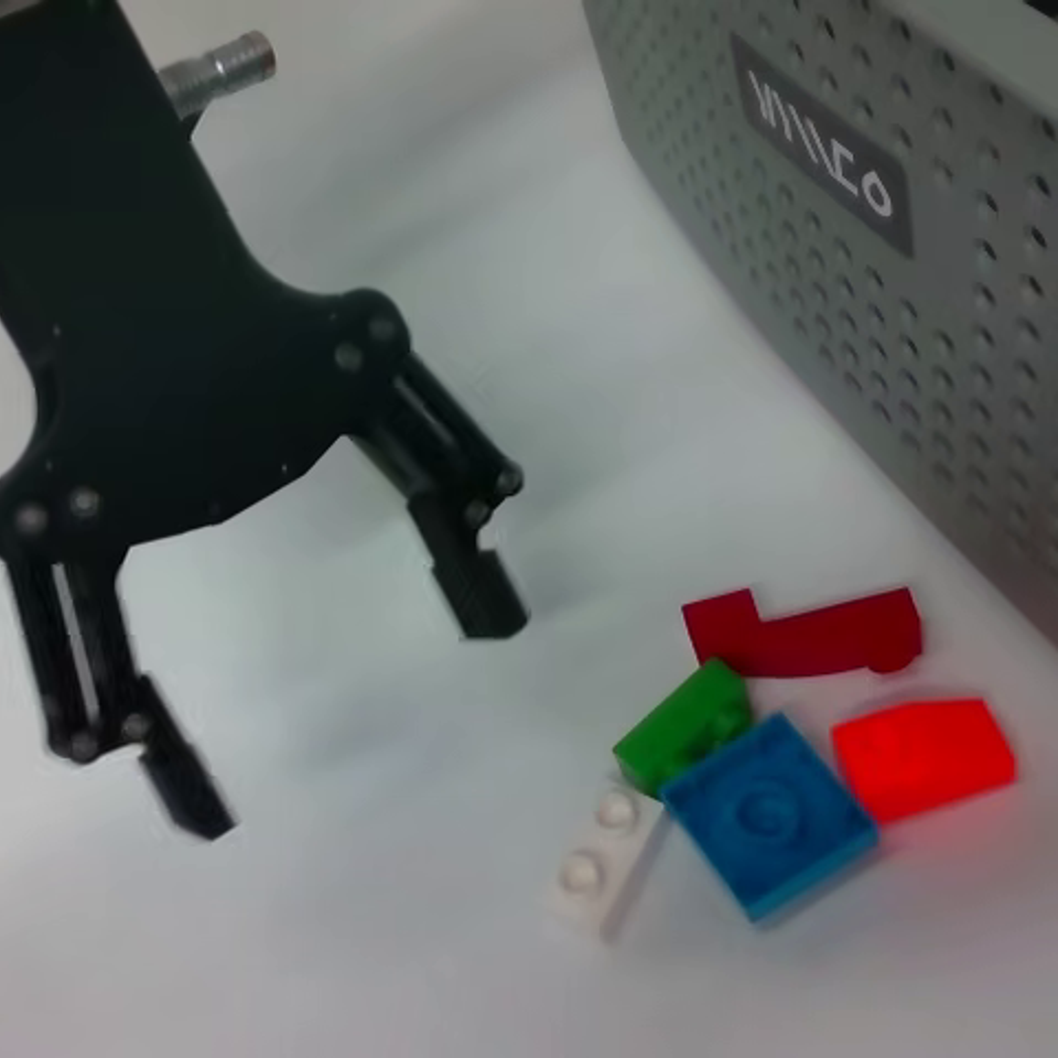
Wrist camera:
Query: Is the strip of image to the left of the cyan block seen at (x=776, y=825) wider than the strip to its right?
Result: Yes.
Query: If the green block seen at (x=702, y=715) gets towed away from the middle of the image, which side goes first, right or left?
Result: Right.
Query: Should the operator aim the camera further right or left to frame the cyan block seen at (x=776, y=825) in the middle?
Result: Right.
